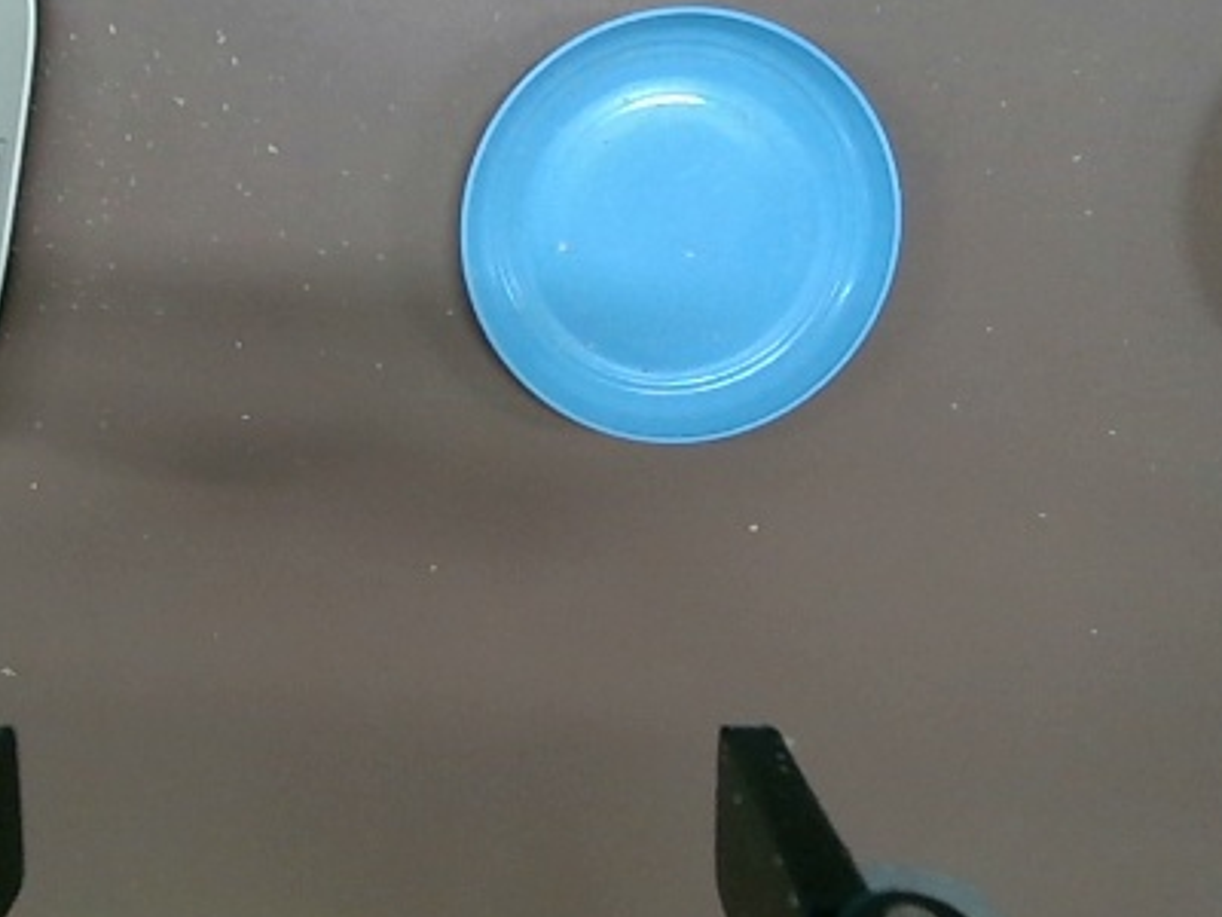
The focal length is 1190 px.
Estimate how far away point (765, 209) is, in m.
0.546
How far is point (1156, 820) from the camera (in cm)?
63.3
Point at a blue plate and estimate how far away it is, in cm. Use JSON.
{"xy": [685, 181], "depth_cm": 54.3}
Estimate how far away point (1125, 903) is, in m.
0.644
